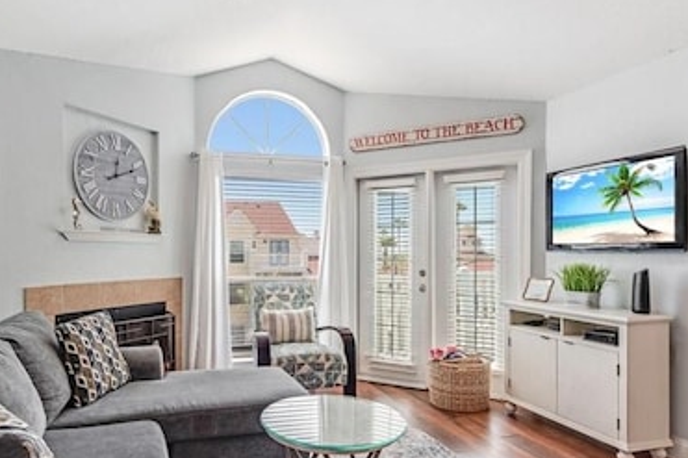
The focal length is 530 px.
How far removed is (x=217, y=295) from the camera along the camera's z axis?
14.0 feet

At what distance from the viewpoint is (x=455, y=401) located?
3.95 m

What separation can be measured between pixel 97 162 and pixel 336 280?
7.23 ft

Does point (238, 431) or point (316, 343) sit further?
point (316, 343)

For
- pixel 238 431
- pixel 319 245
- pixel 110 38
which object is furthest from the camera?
pixel 319 245

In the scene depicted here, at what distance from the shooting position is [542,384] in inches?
144

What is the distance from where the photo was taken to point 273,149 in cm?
474

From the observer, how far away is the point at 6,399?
1.65 m

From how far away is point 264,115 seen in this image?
187 inches

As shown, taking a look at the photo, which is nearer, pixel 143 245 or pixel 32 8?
pixel 32 8

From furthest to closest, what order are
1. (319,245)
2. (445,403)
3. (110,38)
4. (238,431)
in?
(319,245)
(445,403)
(110,38)
(238,431)

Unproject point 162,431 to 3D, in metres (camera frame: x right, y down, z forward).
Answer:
(-0.84, 0.93, 2.29)

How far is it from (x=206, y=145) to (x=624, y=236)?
3103 mm

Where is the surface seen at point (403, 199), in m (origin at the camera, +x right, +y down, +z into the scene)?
(0.49, -0.24, 4.74)

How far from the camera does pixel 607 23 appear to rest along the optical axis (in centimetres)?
309

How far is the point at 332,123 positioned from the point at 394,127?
56 cm

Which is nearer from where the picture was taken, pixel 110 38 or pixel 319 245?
pixel 110 38

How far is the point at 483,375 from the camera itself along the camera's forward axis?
4.02m

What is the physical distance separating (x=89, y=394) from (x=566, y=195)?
128 inches

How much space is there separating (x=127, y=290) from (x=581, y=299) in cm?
316

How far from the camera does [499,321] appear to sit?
14.3 feet

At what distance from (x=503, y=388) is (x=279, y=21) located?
3175mm

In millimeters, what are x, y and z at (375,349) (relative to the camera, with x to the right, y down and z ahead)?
(261, 1095, 4776)
